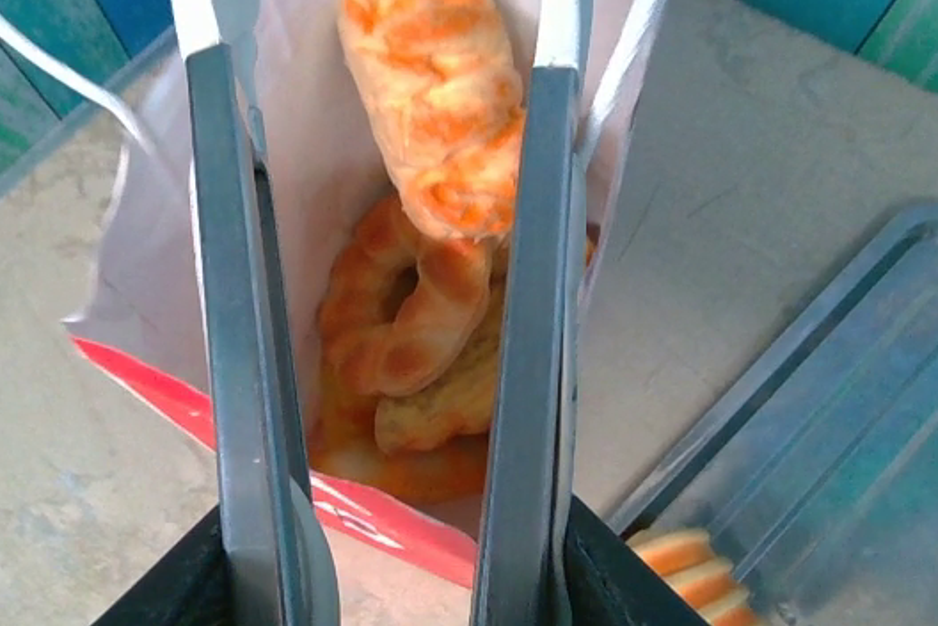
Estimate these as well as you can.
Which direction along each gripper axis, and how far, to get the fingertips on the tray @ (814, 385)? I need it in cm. Right 24.0 centimetres / down 15.8 centimetres / forward 26.0 centimetres
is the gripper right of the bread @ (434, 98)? No
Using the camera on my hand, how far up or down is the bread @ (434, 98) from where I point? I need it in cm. Up 1.7 centimetres
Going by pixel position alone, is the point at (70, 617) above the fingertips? No
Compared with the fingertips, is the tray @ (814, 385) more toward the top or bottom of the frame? Top
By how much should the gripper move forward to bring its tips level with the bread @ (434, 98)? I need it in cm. 19.2 centimetres
